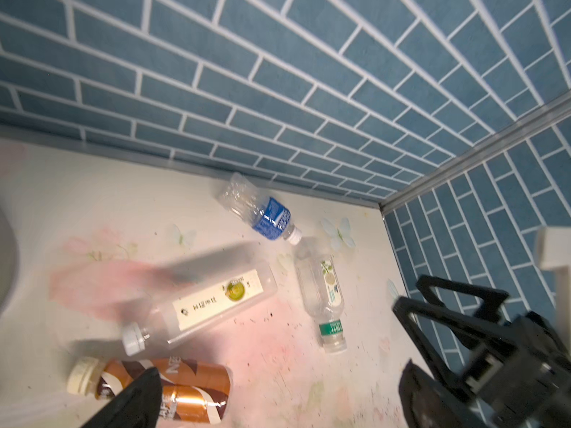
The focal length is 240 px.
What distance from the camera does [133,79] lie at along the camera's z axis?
1.025 feet

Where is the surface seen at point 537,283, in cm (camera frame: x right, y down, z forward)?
(53.3, 13.8, 51.9)

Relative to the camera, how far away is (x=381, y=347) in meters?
0.526

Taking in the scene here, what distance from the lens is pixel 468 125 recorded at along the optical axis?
0.543 meters

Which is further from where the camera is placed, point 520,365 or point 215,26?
point 215,26

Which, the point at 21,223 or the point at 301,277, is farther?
the point at 301,277

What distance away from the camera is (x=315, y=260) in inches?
17.80

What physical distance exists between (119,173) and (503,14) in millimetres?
560

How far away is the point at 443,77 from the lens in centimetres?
41.1

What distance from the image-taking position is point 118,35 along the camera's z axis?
0.888 feet

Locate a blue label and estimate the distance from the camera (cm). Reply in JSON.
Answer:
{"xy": [272, 219], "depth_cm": 42.2}

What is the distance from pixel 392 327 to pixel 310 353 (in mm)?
265

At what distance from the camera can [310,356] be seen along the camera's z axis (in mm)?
419

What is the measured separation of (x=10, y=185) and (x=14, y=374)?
0.667 feet

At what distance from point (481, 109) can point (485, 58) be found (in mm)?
134

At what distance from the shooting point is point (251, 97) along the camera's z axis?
370mm

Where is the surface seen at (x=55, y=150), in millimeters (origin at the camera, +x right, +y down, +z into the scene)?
(-316, -80, 335)

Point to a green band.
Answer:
(331, 329)
